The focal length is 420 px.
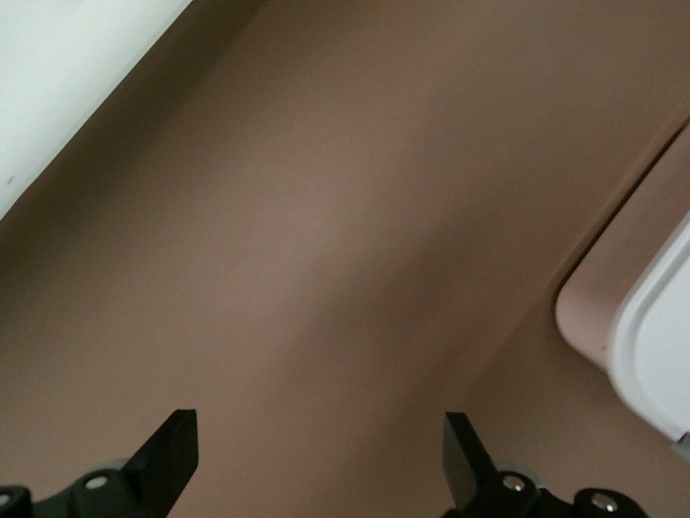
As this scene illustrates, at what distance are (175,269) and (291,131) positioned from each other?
18.5 cm

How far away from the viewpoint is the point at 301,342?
0.432 metres

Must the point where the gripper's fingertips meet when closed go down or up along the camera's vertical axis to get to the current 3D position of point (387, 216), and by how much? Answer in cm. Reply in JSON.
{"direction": "up", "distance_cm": 11.1}

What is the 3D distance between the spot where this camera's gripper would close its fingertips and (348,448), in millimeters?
305

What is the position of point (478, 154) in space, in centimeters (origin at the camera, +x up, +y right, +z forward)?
(11.3, 13.5, 43.3)

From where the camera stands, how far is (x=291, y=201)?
0.429 m

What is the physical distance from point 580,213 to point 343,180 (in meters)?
0.255

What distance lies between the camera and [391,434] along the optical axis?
1.451ft

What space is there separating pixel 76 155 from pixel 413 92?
351 millimetres

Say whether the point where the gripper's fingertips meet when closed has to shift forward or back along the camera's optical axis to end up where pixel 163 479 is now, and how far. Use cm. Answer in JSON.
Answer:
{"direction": "back", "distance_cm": 4.0}

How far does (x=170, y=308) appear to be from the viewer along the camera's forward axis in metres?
0.429

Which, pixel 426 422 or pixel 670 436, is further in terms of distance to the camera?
pixel 426 422

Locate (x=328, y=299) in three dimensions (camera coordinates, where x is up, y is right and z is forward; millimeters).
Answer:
(-37, -21, 434)

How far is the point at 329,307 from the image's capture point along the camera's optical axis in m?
0.434

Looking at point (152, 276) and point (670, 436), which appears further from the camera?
point (152, 276)

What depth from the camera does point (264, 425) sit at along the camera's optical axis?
432 millimetres

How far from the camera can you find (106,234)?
427 mm

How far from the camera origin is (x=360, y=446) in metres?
0.440

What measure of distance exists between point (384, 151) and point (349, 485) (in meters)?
0.352

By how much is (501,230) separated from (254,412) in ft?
1.054

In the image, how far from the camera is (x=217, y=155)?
425 mm

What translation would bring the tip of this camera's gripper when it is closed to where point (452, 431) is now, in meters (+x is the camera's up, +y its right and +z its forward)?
(0.007, 0.044, -0.028)

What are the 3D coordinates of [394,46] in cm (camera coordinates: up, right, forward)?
(22.0, 4.6, 42.2)

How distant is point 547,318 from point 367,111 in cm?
29.1
